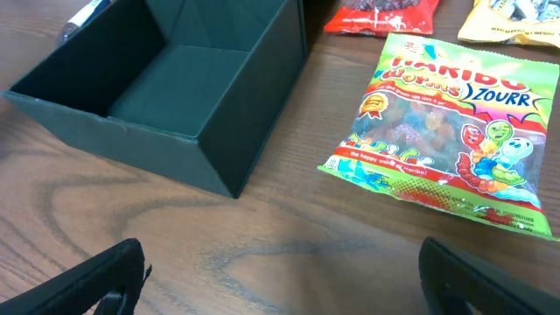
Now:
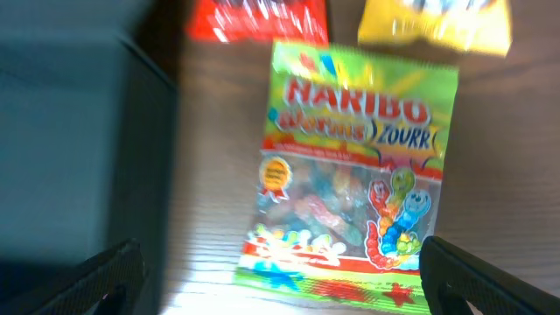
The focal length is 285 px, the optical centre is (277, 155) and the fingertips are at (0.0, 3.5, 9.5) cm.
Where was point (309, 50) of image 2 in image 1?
[416, 40]
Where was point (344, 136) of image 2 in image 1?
[440, 90]
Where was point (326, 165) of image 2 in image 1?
[421, 106]
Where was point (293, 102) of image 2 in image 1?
[397, 65]
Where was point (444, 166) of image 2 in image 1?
[547, 127]
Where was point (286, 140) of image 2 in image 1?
[388, 83]
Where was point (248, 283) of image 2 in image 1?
[330, 175]
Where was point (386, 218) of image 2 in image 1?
[480, 153]
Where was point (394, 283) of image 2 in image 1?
[489, 208]
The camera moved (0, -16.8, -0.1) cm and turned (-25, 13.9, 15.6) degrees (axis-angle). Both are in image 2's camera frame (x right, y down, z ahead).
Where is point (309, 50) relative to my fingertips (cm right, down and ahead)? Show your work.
In image 1: (416, 40)
Lens distortion: small
Without the rotation = (416, 40) rotated by (25, -13.9, -15.6) degrees = (308, -167)
Shift in y = -167 - 50 = -217 px
Pixels from centre = -167 - 155 = -322 px
Depth = (focal length * move down - pixels from centre * move ahead) / shift = (285 * (-16.8) - (-322) * (-0.1)) / (-217) = (-4788 - 32.2) / (-217) = -4820.2 / (-217) = 22.2 cm
Right of the camera = (x - centre x) * depth / focal length = (309 - 277) * 22.2 / 285 = 2.5 cm
Down from the camera = (y - centre y) * depth / focal length = (50 - 155) * 22.2 / 285 = -8.2 cm
Offset = (right, down, depth) - fingertips = (2.5, -8.2, 22.2) - (0.0, 3.5, 9.5) = (2.5, -11.7, 12.7) cm
Would closing now pinch that exact spot? no
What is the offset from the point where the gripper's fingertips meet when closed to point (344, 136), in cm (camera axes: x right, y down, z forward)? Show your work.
In image 1: (440, 90)
Lens distortion: small
Without the rotation = (440, 90) rotated by (25, -13.9, -15.6) degrees = (342, -91)
Shift in y = -91 - 136 = -227 px
Pixels from centre = -91 - 155 = -246 px
Depth = (focal length * move down - pixels from centre * move ahead) / shift = (285 * (-16.8) - (-246) * (-0.1)) / (-227) = (-4788 - 24.6) / (-227) = -4812.6 / (-227) = 21.2 cm
Right of the camera = (x - centre x) * depth / focal length = (344 - 277) * 21.2 / 285 = 5.0 cm
Down from the camera = (y - centre y) * depth / focal length = (136 - 155) * 21.2 / 285 = -1.4 cm
Offset = (right, down, depth) - fingertips = (5.0, -1.4, 21.2) - (0.0, 3.5, 9.5) = (5.0, -4.9, 11.7) cm
Would closing now pinch that exact spot? no
